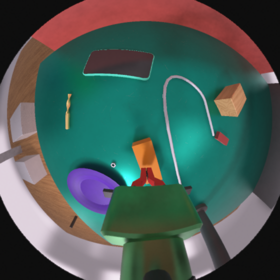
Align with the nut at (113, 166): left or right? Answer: Left.
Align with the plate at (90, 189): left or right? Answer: Left.
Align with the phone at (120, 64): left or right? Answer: Left.
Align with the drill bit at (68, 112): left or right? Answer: Left.
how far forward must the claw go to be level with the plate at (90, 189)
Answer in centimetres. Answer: About 2.5 centimetres.
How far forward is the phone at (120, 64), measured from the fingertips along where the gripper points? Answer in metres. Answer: About 0.030 metres.
